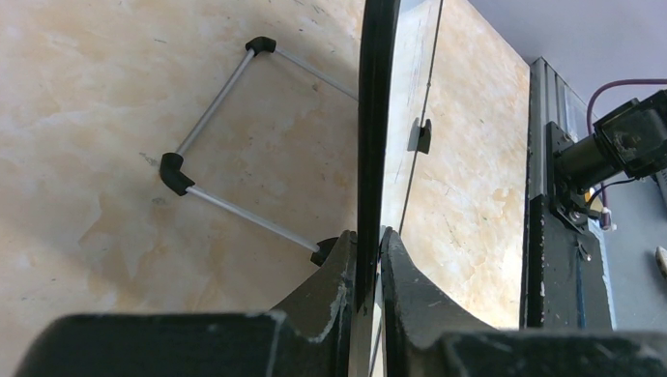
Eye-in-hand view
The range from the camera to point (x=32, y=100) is 0.22 metres.
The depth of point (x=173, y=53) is 0.28 metres.
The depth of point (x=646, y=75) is 0.70 metres.
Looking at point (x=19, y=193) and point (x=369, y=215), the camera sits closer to point (x=369, y=215).
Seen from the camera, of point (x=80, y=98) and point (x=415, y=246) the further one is point (x=415, y=246).
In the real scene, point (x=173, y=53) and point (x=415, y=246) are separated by 0.22 metres, point to point.
